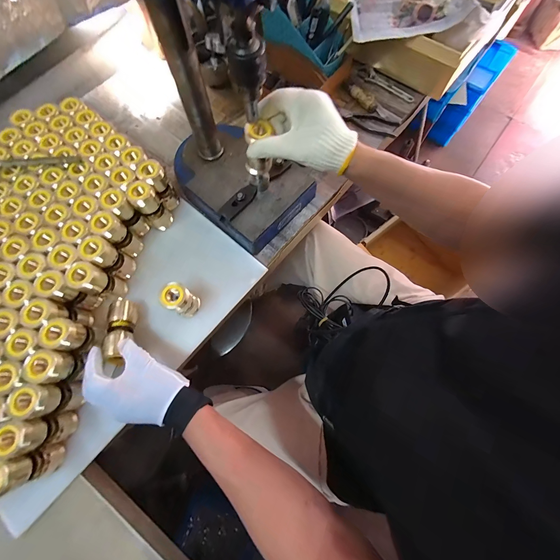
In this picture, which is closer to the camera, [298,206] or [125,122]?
[298,206]

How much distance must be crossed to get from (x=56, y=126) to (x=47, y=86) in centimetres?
22.3

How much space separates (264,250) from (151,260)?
0.671 ft

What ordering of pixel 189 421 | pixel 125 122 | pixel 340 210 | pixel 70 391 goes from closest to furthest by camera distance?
1. pixel 189 421
2. pixel 70 391
3. pixel 125 122
4. pixel 340 210

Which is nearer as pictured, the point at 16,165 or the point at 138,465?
the point at 16,165

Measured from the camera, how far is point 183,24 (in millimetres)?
308

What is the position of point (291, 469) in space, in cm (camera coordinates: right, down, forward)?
(1.5, 25.7, 36.0)

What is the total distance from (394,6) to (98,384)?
2.677 feet

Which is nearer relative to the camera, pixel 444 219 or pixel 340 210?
pixel 444 219

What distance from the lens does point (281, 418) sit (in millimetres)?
581

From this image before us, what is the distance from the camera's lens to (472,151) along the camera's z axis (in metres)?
1.442

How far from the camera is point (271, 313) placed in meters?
1.138

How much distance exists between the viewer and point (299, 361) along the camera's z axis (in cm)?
114.3

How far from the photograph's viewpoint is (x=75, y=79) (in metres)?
0.603

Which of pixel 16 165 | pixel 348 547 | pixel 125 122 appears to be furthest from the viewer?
pixel 125 122

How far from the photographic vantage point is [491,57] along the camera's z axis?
127.1cm

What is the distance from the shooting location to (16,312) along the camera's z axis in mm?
366

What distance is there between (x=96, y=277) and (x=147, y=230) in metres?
0.142

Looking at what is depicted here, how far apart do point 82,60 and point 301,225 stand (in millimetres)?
623

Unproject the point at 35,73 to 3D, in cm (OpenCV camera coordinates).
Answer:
(-50.7, -42.8, 55.2)

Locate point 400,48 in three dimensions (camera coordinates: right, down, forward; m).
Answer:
(0.250, -0.481, 0.549)

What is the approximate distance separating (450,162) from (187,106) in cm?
156.2

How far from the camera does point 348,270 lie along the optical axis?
64.3 centimetres
